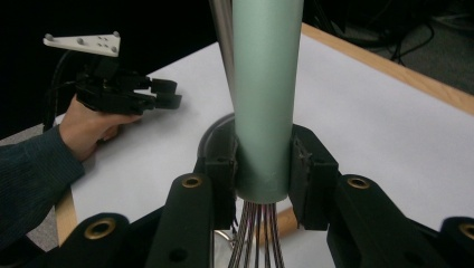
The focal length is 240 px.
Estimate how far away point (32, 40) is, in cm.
97.4
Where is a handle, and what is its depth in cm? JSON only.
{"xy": [266, 101], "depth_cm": 8.5}
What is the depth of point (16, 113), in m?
1.105
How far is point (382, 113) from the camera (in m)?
0.346
